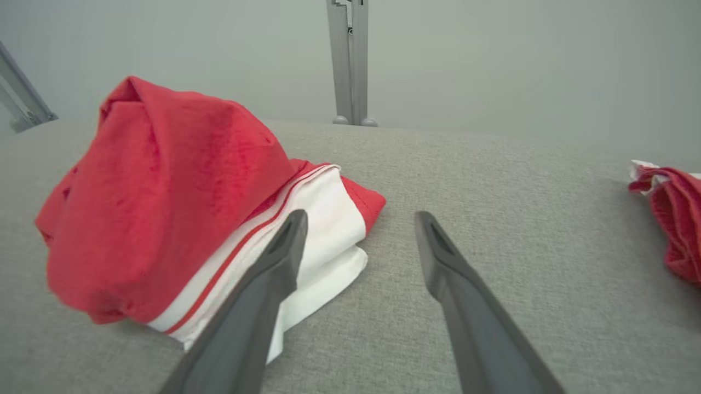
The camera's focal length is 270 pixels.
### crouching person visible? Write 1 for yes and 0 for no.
0

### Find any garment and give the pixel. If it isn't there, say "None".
(164, 202)

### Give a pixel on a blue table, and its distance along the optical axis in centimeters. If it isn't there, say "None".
None

